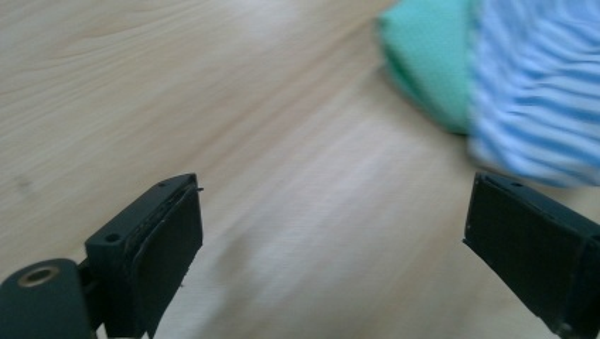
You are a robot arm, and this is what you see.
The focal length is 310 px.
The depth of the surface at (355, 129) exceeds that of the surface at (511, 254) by 0.069 m.
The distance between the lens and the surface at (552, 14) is 0.173 m.
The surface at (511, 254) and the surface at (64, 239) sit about 0.160 m from each other.
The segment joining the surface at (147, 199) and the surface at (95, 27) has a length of 0.154 m.
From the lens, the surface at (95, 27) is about 0.173 m away.
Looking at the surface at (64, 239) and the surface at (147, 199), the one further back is the surface at (64, 239).
